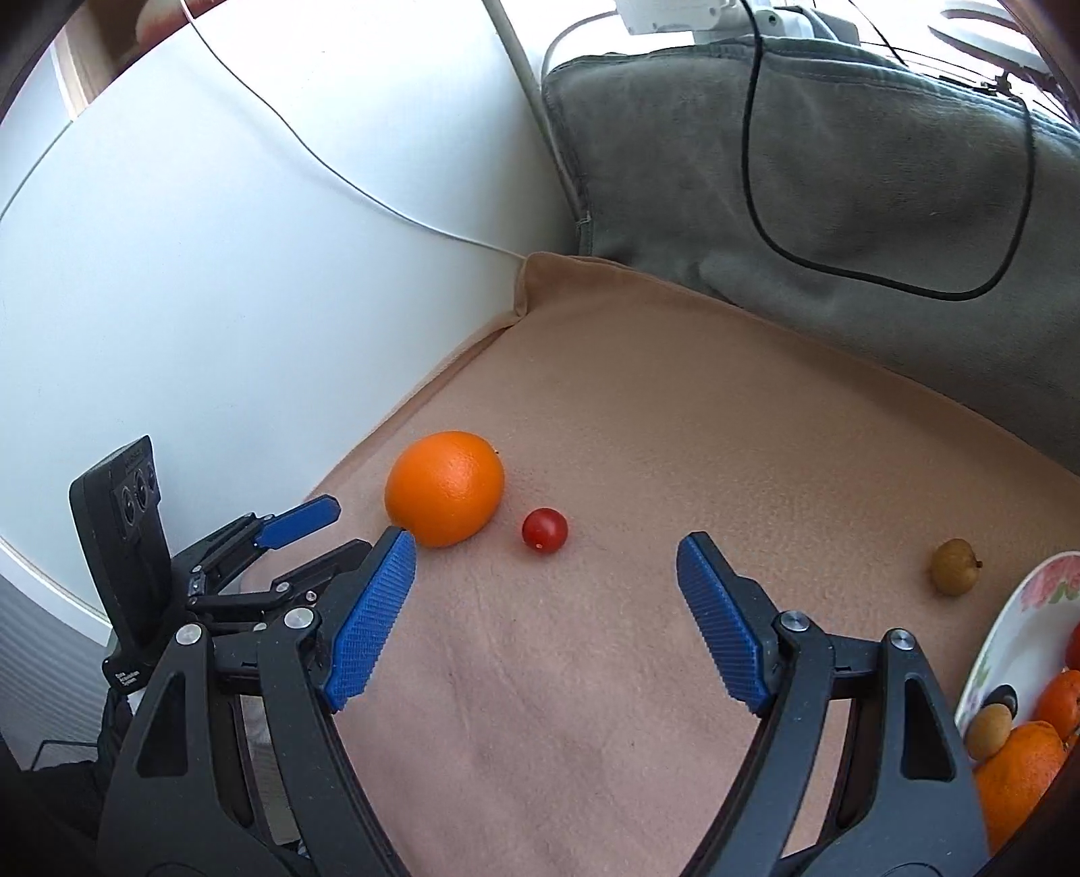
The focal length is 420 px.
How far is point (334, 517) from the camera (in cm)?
23.6
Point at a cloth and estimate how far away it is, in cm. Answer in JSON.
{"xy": [545, 720], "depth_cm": 16.3}
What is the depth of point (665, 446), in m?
0.239
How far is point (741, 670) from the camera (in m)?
0.065
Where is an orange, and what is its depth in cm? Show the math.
Position in the image: (444, 485)
Edge pixels: (402, 453), (488, 520)
Span in pixels = sqrt((488 - 402)^2 + (520 - 453)^2) = 109 px
Actual span ≈ 6.3 cm
Distance = focal length * actual span / span in pixels = 420 * 6.3 / 109 = 24.3 cm
